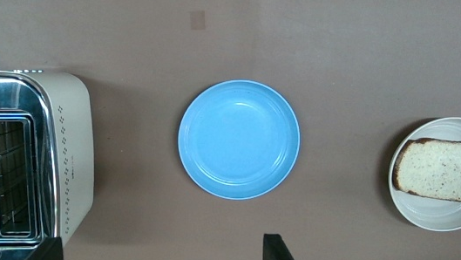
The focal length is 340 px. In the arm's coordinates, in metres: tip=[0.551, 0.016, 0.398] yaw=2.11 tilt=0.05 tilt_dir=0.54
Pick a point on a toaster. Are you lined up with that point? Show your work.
Toaster: at (66, 155)
Going straight down, the gripper lands at: (180, 118)
Offset right in the image ≈ -0.142 m
Offset up in the image ≈ -0.022 m
Image right, in the arm's axes = (cos(yaw), sin(yaw)) = (cos(2.11), sin(2.11)) = (-0.513, 0.858)
Image up, in the arm's axes = (-sin(yaw), cos(yaw)) = (-0.858, -0.513)
Move = offset right × image right + offset up × image up = -0.142 × (-0.513, 0.858) + (-0.022) × (-0.858, -0.513) = (0.092, -0.111) m
Target = tip + move = (0.551, 0.016) + (0.092, -0.111) = (0.643, -0.095) m
Distance to move = √(0.092² + (-0.111)²) = 0.144 m
Lined up (within 0.02 m)? 0.144 ≥ 0.02, so no
